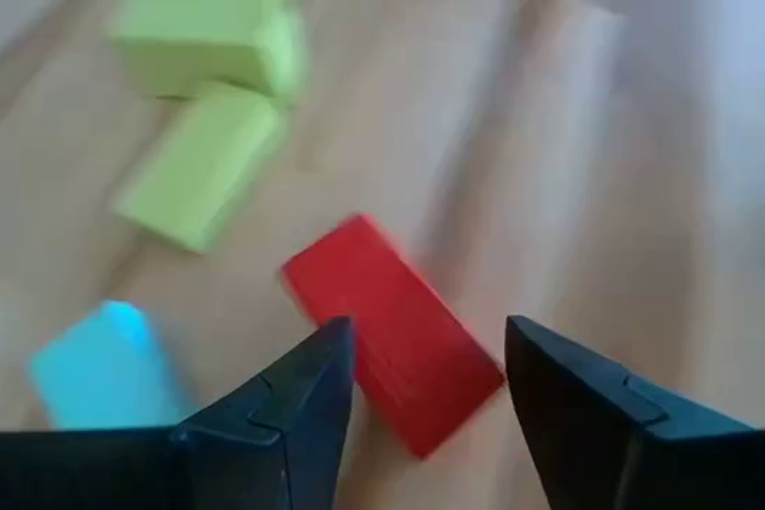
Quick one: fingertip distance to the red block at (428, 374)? The red block at (428, 374) is 10 mm away.
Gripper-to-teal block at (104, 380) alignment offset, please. It needs 89 mm left and 20 mm down.
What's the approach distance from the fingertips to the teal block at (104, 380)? Something like 9 mm.
